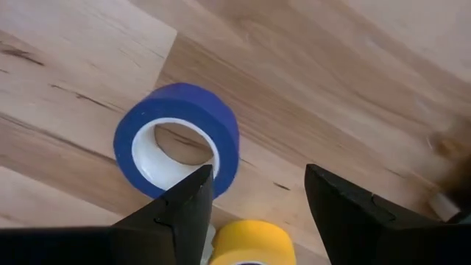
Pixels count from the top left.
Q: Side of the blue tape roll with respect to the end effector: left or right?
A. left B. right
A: A.
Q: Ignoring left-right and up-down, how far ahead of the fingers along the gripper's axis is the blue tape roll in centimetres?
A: 0.9 centimetres
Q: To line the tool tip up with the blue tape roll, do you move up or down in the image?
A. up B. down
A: A.
